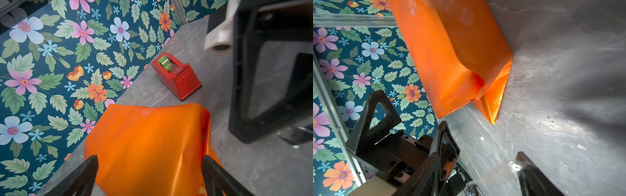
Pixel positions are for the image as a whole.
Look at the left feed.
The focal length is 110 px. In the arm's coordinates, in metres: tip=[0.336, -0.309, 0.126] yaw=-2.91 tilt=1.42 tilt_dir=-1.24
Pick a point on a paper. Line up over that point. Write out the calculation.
Paper: pixel (149, 144)
Where the gripper would land: (167, 177)
Offset right in the picture ≈ -0.020 m
Offset up in the picture ≈ 0.040 m
Picture right, in the arm's axes = (cos(yaw), sin(yaw)) = (cos(-2.91), sin(-2.91)) = (-0.973, -0.230)
Picture up, in the arm's axes = (-sin(yaw), cos(yaw)) = (0.230, -0.973)
Move = offset right · picture right + offset up · picture up = -0.020 · (-0.973, -0.230) + 0.040 · (0.230, -0.973) = (0.029, -0.034) m
New position = tip + move = (0.336, -0.309) + (0.029, -0.034) = (0.365, -0.343) m
Length of the move = √(0.029² + (-0.034)²) = 0.045 m
Lined up before moving (within 0.02 m)? 0.045 ≥ 0.02, so no
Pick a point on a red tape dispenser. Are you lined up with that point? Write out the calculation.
Red tape dispenser: pixel (176, 76)
Where the gripper would land: (167, 177)
Offset right in the picture ≈ 0.045 m
Offset up in the picture ≈ 0.171 m
Picture right, in the arm's axes = (cos(yaw), sin(yaw)) = (cos(-2.91), sin(-2.91)) = (-0.973, -0.230)
Picture up, in the arm's axes = (-sin(yaw), cos(yaw)) = (0.230, -0.973)
Move = offset right · picture right + offset up · picture up = 0.045 · (-0.973, -0.230) + 0.171 · (0.230, -0.973) = (-0.004, -0.177) m
New position = tip + move = (0.336, -0.309) + (-0.004, -0.177) = (0.332, -0.486) m
Length of the move = √((-0.004)² + (-0.177)²) = 0.177 m
Lined up (within 0.02 m)? 0.177 ≥ 0.02, so no
